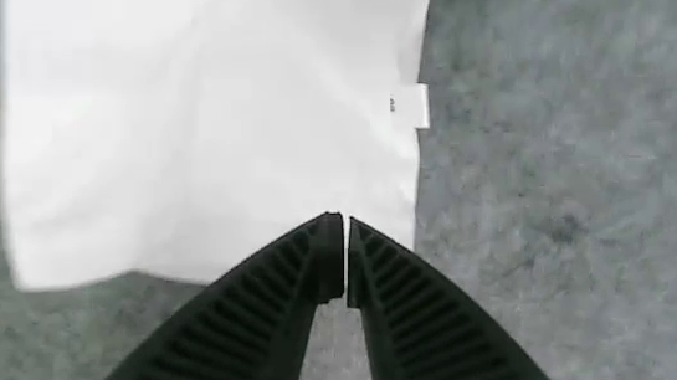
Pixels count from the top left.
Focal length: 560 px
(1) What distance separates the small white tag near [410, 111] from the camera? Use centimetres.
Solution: Roughly 22 cm from the viewpoint.
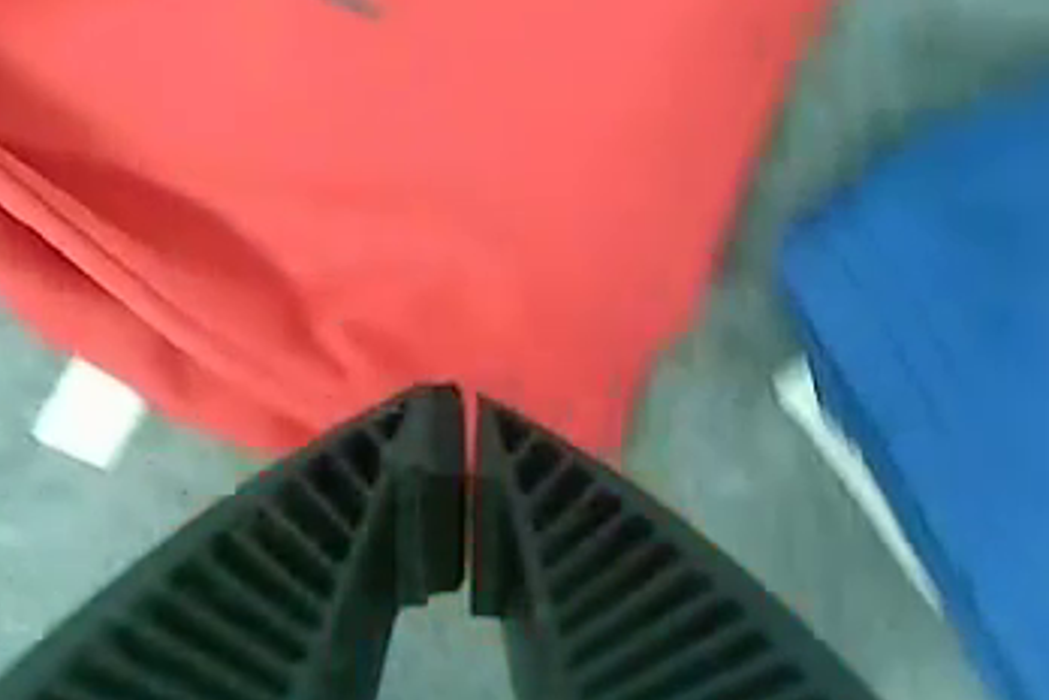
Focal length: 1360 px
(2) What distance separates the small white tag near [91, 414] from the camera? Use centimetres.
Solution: Roughly 27 cm from the viewpoint.
